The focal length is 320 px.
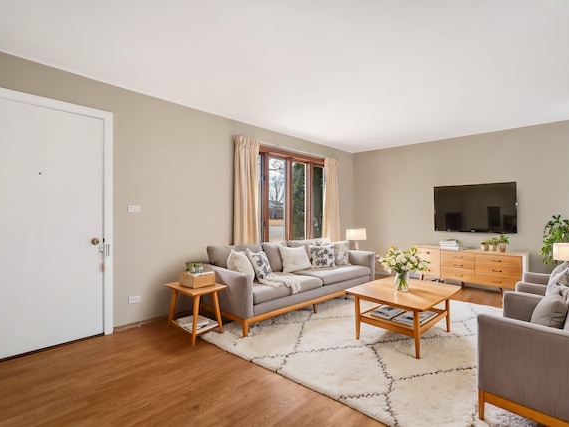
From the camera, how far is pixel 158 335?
11.4 feet

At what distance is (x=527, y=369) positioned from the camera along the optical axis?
1.75m

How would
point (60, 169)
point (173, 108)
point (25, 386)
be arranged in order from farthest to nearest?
point (173, 108) → point (60, 169) → point (25, 386)

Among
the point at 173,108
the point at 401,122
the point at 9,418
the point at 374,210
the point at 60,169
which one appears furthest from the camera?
the point at 374,210

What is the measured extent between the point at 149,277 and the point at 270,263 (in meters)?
1.58

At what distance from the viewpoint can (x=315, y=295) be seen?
13.5 feet

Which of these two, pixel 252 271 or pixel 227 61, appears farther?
pixel 252 271

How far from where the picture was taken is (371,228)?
22.6 ft

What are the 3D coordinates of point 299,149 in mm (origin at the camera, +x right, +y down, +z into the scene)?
(283, -1185, 5881)

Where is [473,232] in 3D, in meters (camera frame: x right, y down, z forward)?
(3.36, 0.34, 5.53)

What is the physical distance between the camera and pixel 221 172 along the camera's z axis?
4615 millimetres

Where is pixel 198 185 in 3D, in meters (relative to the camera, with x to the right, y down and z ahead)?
(-1.16, -0.38, 4.34)

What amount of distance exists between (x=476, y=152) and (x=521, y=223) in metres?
1.40

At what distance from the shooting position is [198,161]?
4.33 meters

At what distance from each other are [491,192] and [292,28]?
4.64 meters

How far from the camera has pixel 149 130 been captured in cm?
386

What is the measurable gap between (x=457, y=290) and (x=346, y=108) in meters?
2.63

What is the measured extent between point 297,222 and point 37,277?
13.1ft

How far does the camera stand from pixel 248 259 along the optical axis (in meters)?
3.93

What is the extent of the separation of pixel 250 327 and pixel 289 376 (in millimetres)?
1157

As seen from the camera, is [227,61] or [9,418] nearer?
[9,418]

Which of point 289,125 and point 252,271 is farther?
point 289,125

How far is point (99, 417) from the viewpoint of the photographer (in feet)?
6.91
